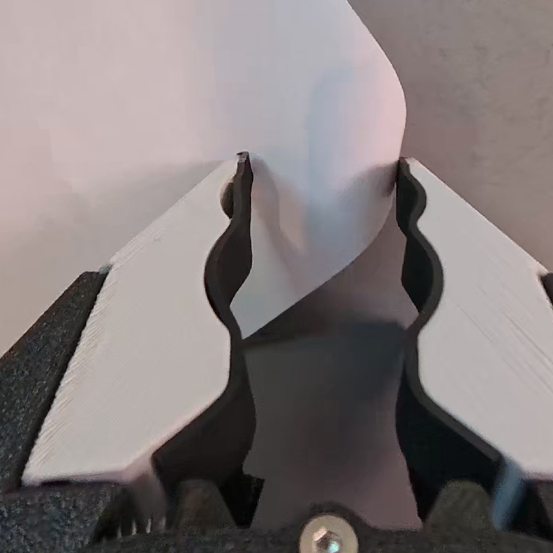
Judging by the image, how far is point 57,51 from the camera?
0.557ft

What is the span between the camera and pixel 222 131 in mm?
161

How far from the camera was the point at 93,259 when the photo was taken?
0.168 meters

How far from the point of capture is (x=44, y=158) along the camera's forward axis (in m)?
0.171

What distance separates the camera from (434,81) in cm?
15.1

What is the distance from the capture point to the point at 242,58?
0.160m

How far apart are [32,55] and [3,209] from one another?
5.1 cm

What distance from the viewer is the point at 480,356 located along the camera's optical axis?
77mm

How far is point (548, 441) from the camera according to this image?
66 mm

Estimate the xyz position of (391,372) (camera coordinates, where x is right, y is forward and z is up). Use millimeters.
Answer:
(35, 154, -27)

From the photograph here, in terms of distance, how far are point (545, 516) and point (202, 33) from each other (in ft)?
0.519

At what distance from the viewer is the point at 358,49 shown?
0.154 m

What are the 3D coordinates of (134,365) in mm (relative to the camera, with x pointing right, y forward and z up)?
(-20, 81, -12)

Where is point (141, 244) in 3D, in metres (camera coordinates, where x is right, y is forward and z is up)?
(-0.026, 0.104, 0.007)
